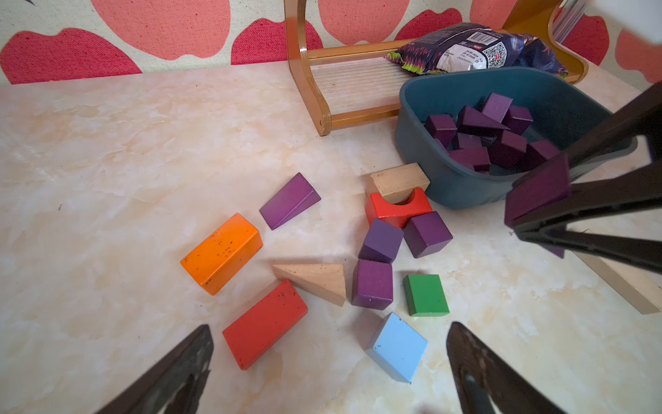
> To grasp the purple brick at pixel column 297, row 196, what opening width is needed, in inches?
1.2 in
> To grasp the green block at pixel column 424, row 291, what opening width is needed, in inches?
1.2 in
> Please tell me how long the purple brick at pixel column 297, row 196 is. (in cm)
5.8 cm
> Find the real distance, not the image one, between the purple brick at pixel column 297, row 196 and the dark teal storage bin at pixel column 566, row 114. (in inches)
14.0 in
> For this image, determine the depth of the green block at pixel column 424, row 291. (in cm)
20.0 cm
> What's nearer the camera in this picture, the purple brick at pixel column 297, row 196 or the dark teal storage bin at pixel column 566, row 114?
the purple brick
